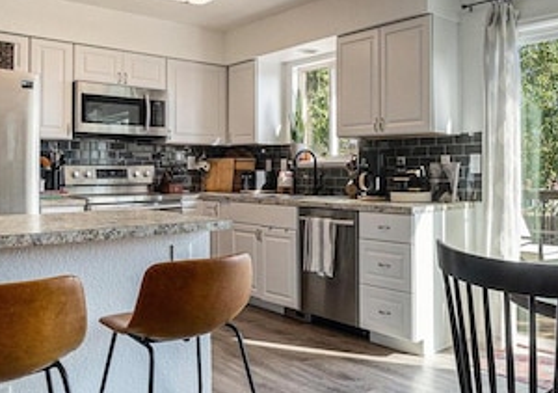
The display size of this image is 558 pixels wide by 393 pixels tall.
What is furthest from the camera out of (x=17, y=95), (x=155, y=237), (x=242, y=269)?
(x=17, y=95)

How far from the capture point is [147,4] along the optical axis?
487cm

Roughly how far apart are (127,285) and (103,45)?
10.7 feet

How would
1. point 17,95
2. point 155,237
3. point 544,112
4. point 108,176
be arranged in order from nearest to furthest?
point 155,237, point 544,112, point 17,95, point 108,176

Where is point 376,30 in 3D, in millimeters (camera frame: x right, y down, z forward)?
(707, -1175, 3926)

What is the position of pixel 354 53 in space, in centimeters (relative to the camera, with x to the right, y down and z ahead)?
(57, -106, 411)

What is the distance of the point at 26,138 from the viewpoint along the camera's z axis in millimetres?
4191

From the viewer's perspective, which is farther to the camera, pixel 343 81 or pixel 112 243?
pixel 343 81

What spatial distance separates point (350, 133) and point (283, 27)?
125 centimetres

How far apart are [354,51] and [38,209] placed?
2.49 metres

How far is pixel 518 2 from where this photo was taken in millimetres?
3384

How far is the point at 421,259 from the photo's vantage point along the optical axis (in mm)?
3362

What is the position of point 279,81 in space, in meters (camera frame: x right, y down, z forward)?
(0.04, -1.09, 5.42)

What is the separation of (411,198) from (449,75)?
87 centimetres

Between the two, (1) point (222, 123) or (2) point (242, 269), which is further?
(1) point (222, 123)

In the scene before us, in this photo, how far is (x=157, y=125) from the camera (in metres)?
5.24

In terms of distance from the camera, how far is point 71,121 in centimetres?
488

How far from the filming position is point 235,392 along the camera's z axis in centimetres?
293

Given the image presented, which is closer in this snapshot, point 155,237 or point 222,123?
point 155,237

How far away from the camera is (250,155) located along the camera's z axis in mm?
5844

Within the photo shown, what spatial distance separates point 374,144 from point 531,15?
153 centimetres

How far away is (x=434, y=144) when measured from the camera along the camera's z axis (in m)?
3.96

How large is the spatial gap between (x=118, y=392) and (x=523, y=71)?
2.97 metres
